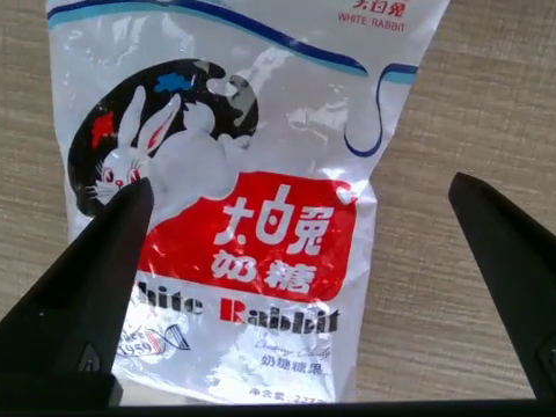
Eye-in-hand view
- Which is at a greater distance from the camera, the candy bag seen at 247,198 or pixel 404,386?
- Pixel 404,386
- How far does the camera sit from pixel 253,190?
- 11.8 cm
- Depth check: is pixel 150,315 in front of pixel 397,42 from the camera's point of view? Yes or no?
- No
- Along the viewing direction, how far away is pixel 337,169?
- 11.5 cm
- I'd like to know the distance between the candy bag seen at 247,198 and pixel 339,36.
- 5.5 cm
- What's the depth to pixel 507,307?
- 9.5 cm
